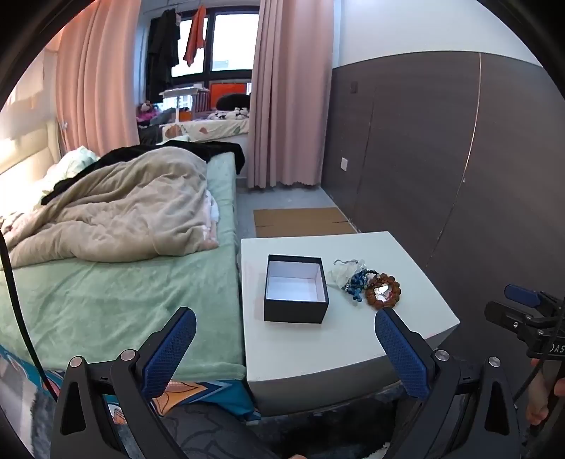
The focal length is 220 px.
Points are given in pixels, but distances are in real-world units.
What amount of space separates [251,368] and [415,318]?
1.071 ft

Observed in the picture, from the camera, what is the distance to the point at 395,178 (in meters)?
1.013

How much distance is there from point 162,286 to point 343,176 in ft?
5.003

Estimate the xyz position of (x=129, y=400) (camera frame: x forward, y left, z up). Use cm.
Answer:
(4.1, 4.8, -4.8)

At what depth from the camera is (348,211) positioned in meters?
1.589

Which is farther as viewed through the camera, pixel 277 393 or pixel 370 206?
pixel 370 206

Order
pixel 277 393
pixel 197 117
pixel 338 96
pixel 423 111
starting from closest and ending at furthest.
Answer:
1. pixel 277 393
2. pixel 423 111
3. pixel 338 96
4. pixel 197 117

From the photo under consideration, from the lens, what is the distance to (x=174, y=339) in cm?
8.1

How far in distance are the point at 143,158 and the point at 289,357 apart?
0.822m

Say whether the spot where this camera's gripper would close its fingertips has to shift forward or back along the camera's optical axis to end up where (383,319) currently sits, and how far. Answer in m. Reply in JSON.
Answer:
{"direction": "back", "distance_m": 0.036}

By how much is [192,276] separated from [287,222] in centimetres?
112.5

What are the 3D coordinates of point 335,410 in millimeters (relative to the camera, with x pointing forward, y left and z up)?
(555, -169, -546)

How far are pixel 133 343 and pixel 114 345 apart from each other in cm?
4.5

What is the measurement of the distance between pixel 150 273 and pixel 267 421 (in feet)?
1.845

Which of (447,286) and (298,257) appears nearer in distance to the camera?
(298,257)

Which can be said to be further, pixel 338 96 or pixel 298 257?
pixel 338 96

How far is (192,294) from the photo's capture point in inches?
15.76

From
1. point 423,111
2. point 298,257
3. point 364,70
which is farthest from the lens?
point 364,70

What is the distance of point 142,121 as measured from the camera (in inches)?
67.03

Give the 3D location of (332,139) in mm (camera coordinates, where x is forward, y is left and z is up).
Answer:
(1705, -419, 926)

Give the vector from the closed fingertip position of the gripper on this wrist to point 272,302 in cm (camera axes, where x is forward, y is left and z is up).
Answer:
(20.4, 1.8, -5.5)

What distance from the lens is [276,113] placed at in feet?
5.019

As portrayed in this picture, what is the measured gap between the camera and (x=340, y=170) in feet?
5.345

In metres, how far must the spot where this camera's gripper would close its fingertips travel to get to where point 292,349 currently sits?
0.234

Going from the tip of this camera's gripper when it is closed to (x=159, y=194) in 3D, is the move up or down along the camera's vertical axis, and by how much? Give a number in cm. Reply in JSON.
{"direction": "up", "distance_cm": 19.7}

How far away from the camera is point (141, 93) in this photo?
5.758ft

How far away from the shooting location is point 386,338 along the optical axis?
0.090 meters
